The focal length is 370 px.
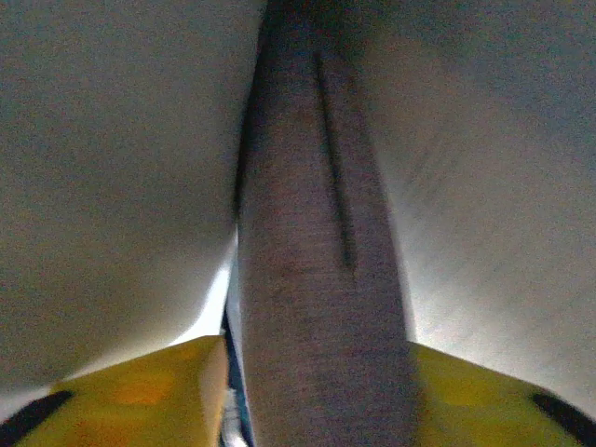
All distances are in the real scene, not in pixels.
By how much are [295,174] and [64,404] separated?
0.190ft

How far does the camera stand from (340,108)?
8.4cm

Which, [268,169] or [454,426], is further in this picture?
[268,169]

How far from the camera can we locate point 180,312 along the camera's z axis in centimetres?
9.6

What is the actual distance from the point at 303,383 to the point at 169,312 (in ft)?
0.15

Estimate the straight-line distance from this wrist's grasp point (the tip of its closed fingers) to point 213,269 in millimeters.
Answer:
32

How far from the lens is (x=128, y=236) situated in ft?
0.25

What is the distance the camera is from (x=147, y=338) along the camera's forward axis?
90 mm

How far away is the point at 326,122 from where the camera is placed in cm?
8.1

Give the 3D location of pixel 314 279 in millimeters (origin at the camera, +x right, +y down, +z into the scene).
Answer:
(3, 10, 68)

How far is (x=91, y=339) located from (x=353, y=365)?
57 mm

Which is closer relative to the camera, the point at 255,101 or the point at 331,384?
the point at 331,384

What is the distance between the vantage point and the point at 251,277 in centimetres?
7.7

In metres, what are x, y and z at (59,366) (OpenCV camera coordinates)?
(-0.050, 0.030, 0.076)

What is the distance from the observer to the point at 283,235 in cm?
7.3

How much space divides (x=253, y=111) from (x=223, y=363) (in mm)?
62

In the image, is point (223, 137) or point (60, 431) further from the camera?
point (223, 137)

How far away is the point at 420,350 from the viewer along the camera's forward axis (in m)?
0.08

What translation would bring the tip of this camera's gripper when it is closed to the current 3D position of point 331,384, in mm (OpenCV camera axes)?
(5, -7, -33)

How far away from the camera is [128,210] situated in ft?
0.24

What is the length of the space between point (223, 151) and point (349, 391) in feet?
0.19

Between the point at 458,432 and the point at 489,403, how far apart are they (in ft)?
0.05

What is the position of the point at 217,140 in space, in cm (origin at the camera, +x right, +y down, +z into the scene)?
(-1.8, -1.9, 8.2)

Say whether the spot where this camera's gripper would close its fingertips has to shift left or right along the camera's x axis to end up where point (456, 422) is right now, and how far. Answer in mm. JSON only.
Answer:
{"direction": "right", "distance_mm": 24}
